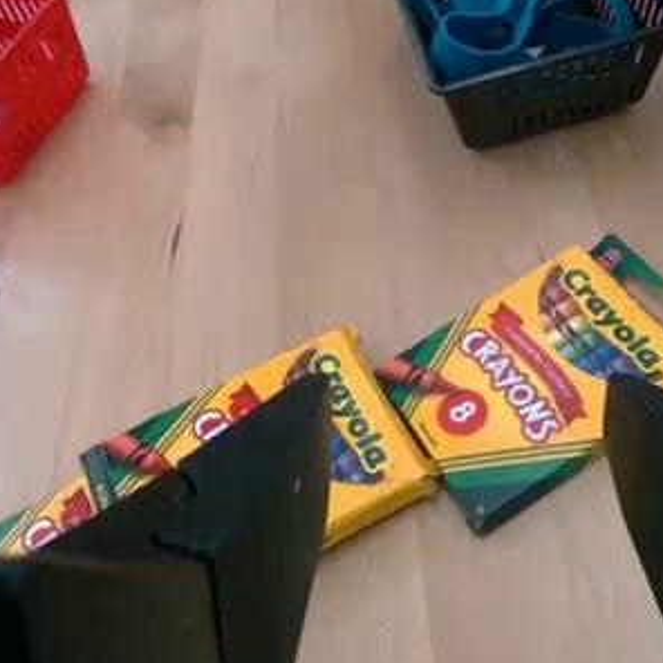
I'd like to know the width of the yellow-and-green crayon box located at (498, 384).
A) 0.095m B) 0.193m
A) 0.095m
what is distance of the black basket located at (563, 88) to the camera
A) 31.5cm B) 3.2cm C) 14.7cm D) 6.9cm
A) 31.5cm
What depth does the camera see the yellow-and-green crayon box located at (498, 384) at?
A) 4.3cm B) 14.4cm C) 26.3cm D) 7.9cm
C) 26.3cm
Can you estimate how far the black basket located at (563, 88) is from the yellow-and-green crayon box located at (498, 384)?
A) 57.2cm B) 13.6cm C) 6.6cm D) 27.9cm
B) 13.6cm
